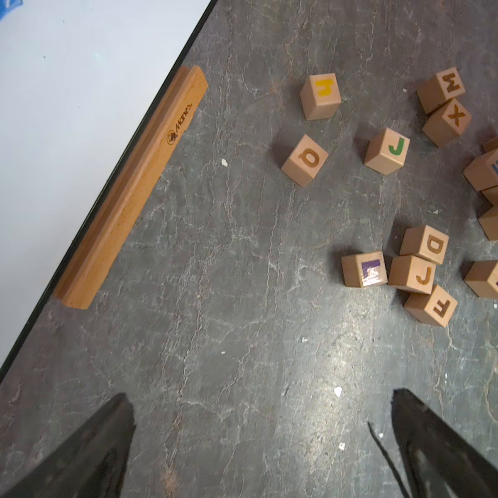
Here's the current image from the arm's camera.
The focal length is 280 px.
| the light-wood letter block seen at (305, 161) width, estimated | 1 inch |
